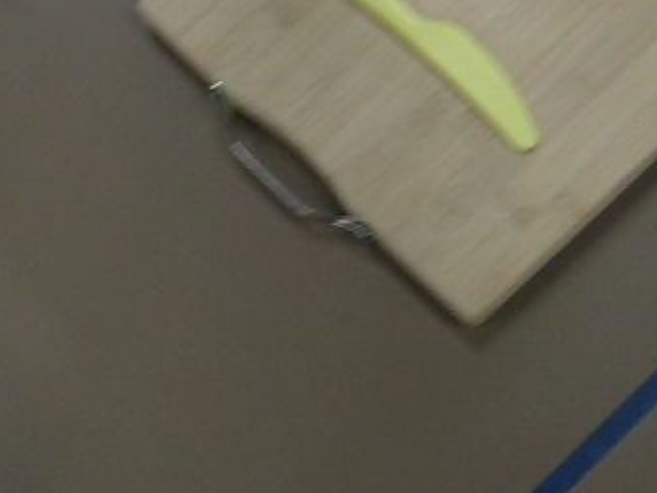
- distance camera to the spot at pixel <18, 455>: 0.43m
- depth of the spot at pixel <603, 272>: 0.41m
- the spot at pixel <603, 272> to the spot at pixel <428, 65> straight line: 0.13m
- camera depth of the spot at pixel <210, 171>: 0.45m
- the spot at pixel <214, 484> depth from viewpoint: 0.41m
